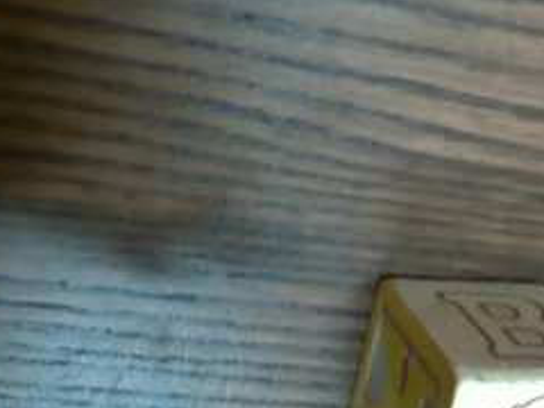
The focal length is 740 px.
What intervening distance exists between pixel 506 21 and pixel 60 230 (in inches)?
2.88

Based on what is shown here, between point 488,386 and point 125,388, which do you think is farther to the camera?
point 125,388

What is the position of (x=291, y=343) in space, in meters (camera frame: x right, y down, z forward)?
(0.003, 0.023, 0.124)

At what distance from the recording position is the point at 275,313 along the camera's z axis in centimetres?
12.2

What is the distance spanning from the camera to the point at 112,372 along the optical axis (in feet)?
0.391

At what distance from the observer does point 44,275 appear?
0.362 ft

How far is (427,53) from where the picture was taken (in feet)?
0.363

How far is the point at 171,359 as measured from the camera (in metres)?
0.121

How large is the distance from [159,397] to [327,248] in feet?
0.124

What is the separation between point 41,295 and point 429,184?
63 millimetres

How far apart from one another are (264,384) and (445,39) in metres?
0.063

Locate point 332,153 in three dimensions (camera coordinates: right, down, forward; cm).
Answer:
(0.9, -0.8, 11.3)

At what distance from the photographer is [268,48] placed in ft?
0.345

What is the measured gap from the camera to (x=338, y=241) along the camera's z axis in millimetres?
119

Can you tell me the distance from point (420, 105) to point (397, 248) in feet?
0.078

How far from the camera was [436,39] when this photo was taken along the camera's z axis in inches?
4.33

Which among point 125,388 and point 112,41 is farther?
point 125,388

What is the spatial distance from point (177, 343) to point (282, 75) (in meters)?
0.046

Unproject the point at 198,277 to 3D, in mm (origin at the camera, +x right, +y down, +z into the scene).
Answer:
(-12, 12, 116)

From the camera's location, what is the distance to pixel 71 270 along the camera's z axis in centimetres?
11.1
